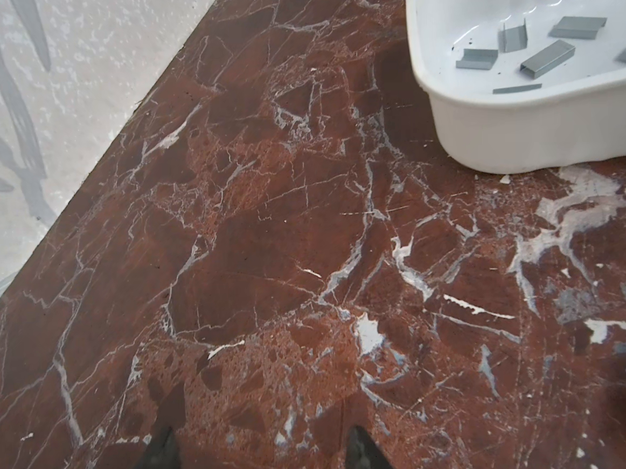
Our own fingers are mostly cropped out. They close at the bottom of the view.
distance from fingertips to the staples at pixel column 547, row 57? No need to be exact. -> about 0.28 metres
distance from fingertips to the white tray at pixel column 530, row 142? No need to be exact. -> about 0.19 metres
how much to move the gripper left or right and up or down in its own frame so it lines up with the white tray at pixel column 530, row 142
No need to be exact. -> right 0.14 metres and up 0.05 metres
